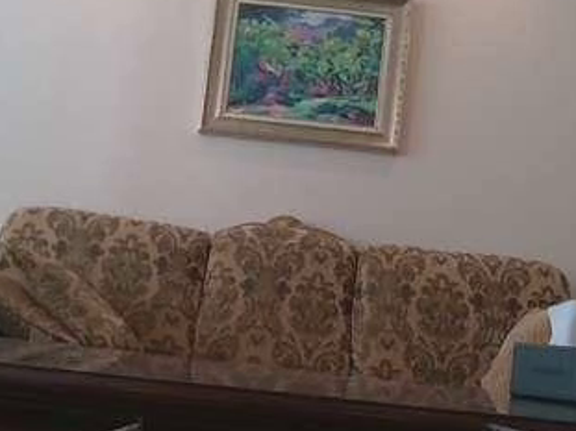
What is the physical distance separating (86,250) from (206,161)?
2.117ft

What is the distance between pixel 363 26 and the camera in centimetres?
306.3

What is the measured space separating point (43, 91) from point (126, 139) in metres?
0.40

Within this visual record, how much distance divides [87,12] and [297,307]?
1.54 meters

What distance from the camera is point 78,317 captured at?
206.1 cm

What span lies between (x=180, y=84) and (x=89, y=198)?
59.6 cm

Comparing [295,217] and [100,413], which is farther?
[295,217]

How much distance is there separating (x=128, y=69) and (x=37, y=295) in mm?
1258

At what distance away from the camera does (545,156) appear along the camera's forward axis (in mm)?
2990

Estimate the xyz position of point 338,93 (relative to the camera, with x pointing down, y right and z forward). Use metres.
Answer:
(-0.495, 0.202, 3.015)

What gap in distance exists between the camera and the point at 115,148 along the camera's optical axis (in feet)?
9.72

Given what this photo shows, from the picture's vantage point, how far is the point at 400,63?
3038mm

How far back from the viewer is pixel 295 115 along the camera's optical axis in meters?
3.00

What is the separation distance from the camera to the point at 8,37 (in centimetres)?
304.1

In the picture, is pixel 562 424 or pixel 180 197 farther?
pixel 180 197

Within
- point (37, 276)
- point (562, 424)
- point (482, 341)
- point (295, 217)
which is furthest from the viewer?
point (295, 217)

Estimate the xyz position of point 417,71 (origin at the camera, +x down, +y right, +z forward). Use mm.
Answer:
(-591, 531, 3049)

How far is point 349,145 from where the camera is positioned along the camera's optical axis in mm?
2983

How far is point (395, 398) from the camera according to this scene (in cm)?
71.9

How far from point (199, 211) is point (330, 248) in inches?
23.43

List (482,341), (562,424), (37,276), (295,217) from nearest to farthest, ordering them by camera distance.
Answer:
(562,424) → (37,276) → (482,341) → (295,217)

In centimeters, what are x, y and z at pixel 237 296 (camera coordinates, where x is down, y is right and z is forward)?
(28.6, -17.6, 253.9)

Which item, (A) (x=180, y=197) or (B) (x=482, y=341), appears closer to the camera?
(B) (x=482, y=341)
